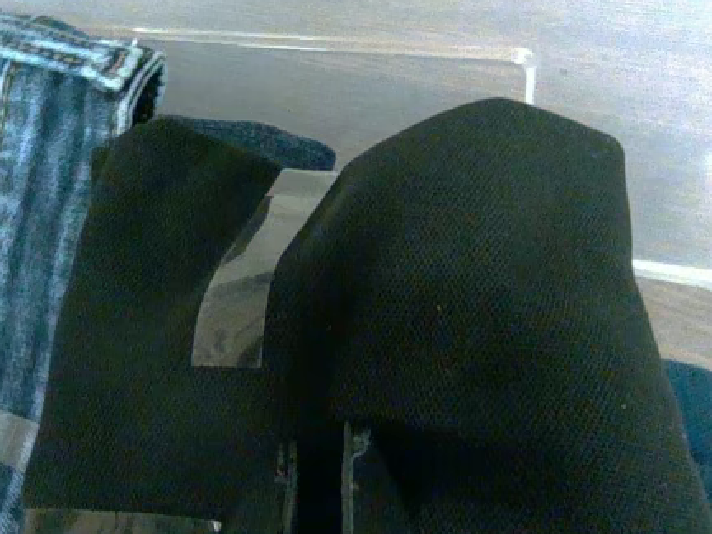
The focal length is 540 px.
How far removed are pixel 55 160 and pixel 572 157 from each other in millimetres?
117

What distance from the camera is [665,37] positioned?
9.01 inches

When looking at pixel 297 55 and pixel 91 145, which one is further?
pixel 297 55

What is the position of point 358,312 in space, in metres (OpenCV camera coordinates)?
(0.000, 0.008, 0.095)

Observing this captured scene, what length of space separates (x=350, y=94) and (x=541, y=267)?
0.576 feet

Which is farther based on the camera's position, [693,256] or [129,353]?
[693,256]

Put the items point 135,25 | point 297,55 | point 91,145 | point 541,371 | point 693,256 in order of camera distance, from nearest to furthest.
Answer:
point 541,371 < point 91,145 < point 693,256 < point 297,55 < point 135,25

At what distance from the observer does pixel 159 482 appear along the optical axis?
93 mm

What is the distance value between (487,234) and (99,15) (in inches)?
11.70

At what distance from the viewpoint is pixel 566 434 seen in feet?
0.28

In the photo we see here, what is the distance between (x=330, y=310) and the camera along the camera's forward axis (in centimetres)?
9.7

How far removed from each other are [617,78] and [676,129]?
0.03 meters

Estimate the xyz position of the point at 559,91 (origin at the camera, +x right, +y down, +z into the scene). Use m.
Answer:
(0.082, -0.072, 0.229)

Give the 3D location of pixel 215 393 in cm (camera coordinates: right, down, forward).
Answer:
(-2.7, 2.4, 9.8)

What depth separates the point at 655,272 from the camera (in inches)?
7.68

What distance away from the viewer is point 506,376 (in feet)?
0.29

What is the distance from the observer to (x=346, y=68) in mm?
252

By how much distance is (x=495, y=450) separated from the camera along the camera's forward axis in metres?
0.09

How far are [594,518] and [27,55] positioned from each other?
0.15 m

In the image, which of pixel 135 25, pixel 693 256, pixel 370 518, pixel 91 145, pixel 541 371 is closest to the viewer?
pixel 370 518

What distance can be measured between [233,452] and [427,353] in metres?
0.04

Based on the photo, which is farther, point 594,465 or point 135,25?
point 135,25

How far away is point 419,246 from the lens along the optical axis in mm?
94
